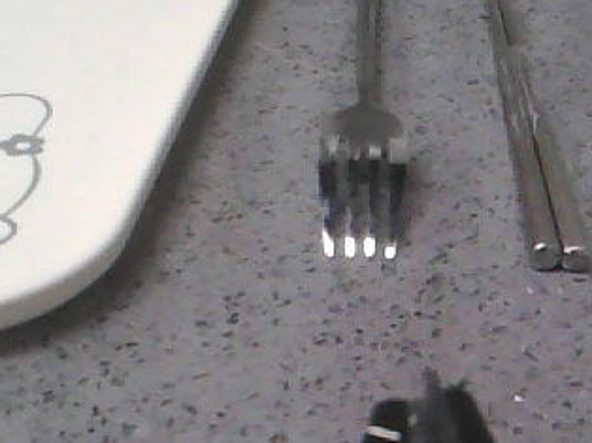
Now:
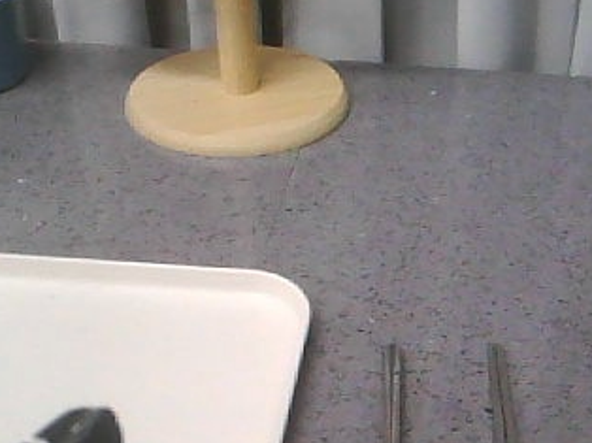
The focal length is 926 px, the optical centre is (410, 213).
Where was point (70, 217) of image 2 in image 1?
out of view
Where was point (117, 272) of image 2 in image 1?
out of view
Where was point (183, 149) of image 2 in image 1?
out of view
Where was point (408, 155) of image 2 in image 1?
out of view
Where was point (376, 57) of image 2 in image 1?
out of view
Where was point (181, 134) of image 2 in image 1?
out of view
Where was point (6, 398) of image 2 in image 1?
out of view
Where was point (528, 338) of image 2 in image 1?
out of view
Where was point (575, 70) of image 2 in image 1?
out of view
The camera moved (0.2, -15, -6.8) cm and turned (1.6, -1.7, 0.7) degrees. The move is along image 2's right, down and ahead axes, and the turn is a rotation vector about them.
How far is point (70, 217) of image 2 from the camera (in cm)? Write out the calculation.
Same point in image 1: out of view, so can't triangulate
Depth ≈ 51.8 cm
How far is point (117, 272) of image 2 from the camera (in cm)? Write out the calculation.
Same point in image 1: out of view, so can't triangulate
Depth ≈ 46.3 cm
